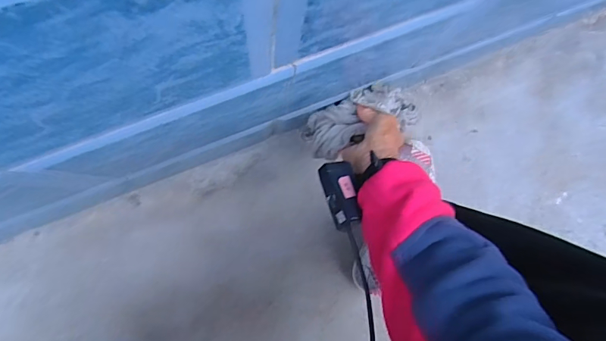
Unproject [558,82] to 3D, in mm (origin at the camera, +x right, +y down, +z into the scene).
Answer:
(414, -142, 689)

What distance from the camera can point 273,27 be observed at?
236 mm

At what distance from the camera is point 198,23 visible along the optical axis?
189mm

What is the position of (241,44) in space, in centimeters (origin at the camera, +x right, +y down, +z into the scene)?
(-3.4, -6.9, 23.2)

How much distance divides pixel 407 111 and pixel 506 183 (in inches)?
10.95

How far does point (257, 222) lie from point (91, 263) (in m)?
0.25

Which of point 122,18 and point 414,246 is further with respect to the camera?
point 414,246

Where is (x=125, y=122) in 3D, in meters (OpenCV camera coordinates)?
(-0.121, -0.033, 0.290)

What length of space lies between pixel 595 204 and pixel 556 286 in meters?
0.48

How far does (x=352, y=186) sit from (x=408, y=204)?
7.4cm

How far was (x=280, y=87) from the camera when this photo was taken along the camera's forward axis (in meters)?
0.36

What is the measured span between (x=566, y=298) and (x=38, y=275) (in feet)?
2.18

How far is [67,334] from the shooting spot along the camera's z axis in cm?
62.5

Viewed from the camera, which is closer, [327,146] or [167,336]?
[327,146]

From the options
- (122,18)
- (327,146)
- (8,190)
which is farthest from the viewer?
(327,146)

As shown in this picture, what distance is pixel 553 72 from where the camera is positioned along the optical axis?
69.1 centimetres

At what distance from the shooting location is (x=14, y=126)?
0.722ft

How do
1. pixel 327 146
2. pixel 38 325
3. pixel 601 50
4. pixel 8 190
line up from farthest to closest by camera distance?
pixel 601 50
pixel 38 325
pixel 327 146
pixel 8 190

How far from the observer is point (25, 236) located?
620 millimetres

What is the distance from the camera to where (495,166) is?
69.1 cm

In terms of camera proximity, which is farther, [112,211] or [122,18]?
[112,211]

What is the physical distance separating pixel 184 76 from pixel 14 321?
0.57 m

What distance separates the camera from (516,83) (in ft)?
2.28
